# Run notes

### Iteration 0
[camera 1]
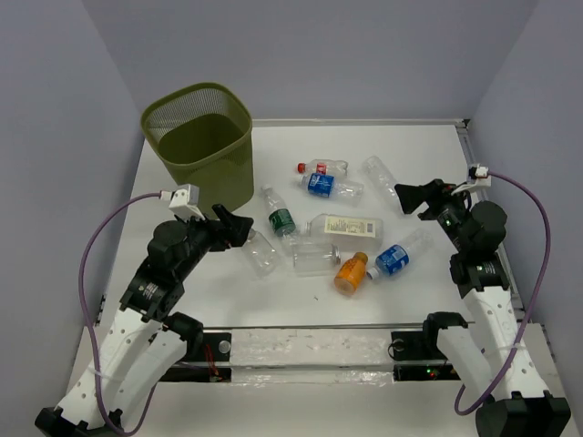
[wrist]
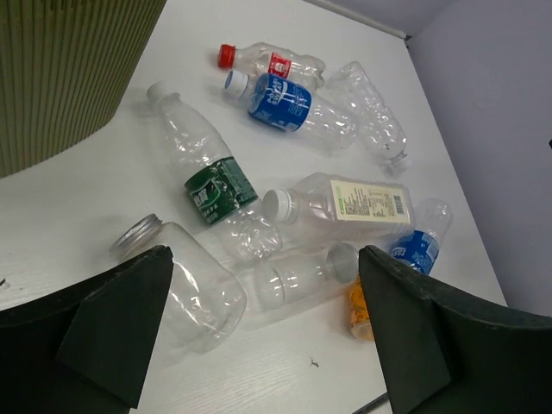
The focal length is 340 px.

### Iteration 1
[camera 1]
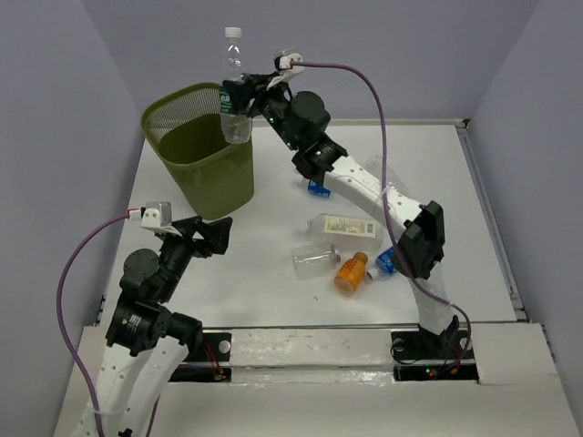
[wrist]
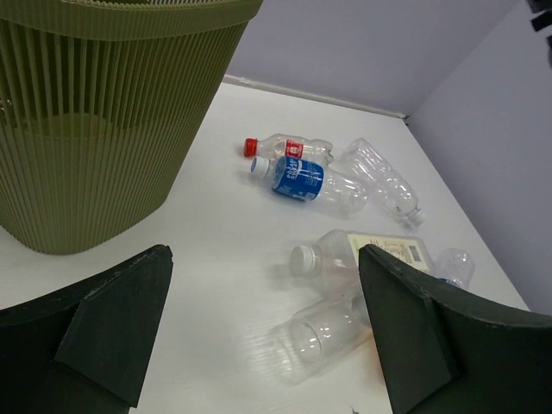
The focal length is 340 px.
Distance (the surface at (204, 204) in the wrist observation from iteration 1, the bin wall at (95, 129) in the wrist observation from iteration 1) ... 26.5 cm
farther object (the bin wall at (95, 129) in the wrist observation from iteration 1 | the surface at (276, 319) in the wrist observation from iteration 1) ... the surface at (276, 319) in the wrist observation from iteration 1
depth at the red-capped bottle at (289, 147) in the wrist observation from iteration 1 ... 57.7 cm
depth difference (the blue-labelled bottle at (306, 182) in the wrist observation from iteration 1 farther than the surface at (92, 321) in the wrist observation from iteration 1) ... 45.7 cm
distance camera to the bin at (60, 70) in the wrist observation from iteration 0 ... 21.3 cm
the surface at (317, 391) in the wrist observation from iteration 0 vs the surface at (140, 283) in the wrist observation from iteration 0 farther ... the surface at (317, 391) in the wrist observation from iteration 0
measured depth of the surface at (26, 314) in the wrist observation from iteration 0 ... 7.3 cm
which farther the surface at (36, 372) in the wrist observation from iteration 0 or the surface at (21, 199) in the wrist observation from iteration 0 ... the surface at (21, 199) in the wrist observation from iteration 0
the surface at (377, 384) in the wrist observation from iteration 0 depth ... 45.6 cm
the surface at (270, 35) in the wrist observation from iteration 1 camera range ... 68.7 cm
